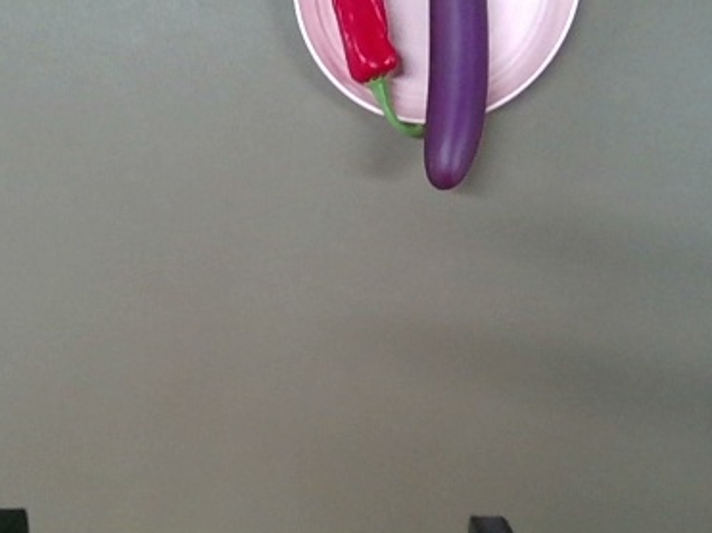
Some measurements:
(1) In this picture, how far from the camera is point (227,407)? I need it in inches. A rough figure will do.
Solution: From the lens, point (227,407) is about 25in away.
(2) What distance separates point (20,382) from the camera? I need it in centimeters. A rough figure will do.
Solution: In camera coordinates, point (20,382) has a depth of 62cm.
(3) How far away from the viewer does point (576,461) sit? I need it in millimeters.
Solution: The range from the camera to point (576,461) is 631mm.
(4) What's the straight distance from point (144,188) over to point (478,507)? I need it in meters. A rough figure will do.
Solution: The distance from point (144,188) to point (478,507) is 0.39m.
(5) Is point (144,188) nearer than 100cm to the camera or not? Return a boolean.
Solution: true
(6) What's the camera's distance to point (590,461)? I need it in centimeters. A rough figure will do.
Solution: From where the picture was taken, point (590,461) is about 63cm away.
